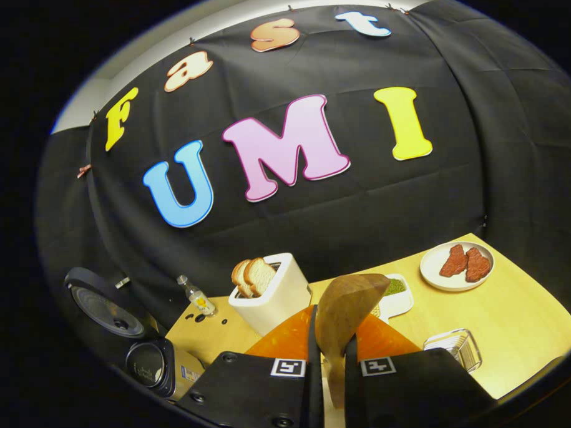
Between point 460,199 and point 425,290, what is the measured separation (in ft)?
1.622

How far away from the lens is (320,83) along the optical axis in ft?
1.742

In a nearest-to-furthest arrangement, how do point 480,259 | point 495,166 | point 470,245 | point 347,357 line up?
point 347,357, point 480,259, point 470,245, point 495,166

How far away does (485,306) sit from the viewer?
199 millimetres

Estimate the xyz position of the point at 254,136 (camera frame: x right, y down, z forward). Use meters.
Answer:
(-0.108, -0.275, 0.593)

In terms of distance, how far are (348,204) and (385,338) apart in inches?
22.56

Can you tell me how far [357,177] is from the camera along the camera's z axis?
1.940 feet

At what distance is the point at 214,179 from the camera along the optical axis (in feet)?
2.120

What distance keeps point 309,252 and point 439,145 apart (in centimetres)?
65.6

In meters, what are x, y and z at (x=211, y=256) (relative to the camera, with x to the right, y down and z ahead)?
(-0.293, 0.178, 0.722)

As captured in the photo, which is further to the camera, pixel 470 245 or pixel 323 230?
pixel 323 230

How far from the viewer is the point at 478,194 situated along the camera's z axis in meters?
0.538

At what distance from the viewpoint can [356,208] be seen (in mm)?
616

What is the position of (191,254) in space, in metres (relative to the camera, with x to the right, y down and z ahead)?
(-0.390, 0.179, 0.733)

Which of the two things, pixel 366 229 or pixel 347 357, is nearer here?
pixel 347 357

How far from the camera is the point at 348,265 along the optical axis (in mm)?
670

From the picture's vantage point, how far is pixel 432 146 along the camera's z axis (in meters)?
0.529

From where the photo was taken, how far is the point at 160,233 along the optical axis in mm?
735

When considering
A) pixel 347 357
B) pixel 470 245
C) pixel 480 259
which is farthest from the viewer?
pixel 470 245

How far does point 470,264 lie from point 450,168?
1.444 feet

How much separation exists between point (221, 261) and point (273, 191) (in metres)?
0.364

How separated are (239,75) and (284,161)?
0.428 metres

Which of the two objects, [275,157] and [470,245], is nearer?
[470,245]
